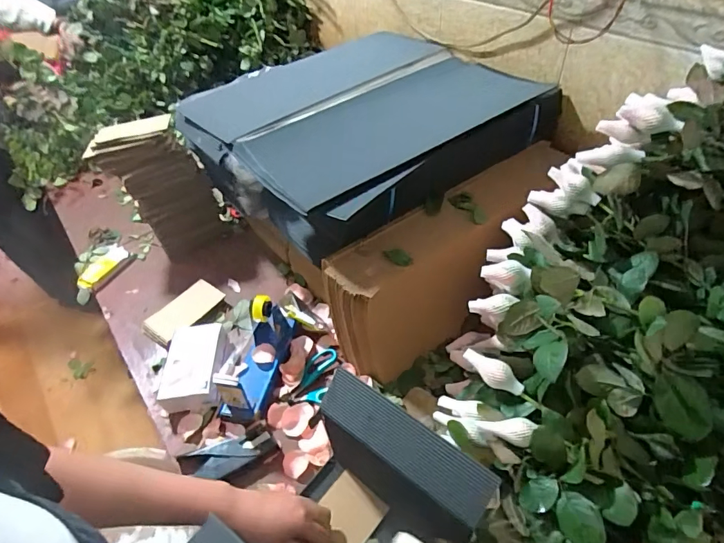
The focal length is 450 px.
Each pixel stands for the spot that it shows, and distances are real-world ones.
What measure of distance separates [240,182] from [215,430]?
1.461ft

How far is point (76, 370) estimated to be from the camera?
6.481ft

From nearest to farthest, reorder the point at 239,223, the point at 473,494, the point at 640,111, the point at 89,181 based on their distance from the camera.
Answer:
the point at 473,494 → the point at 640,111 → the point at 239,223 → the point at 89,181

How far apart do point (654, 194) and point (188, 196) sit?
0.860m

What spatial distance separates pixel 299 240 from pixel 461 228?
0.290 meters

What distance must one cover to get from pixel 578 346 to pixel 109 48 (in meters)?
1.690

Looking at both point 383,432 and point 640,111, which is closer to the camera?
point 383,432

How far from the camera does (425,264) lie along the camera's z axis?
695 millimetres

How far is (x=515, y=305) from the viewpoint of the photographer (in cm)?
61.7

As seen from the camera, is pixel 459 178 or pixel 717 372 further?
pixel 459 178

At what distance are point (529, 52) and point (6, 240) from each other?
2109mm

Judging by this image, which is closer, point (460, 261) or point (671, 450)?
point (671, 450)

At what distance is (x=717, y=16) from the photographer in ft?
2.126

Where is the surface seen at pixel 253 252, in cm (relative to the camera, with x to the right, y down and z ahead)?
(-25.3, -4.5, 104.8)

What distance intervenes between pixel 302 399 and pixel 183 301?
0.346 meters

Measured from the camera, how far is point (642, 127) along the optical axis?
617mm

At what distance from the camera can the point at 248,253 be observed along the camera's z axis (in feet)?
3.455

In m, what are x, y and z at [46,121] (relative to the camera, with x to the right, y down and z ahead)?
(-0.989, -0.470, 1.406)

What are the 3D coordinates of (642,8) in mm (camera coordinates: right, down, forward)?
(444, -417, 710)

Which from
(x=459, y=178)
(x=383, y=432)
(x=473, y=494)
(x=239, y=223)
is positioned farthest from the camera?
(x=239, y=223)

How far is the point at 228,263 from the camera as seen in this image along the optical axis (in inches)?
41.54

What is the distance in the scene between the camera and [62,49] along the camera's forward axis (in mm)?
1771

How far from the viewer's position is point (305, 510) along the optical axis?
54.6 cm
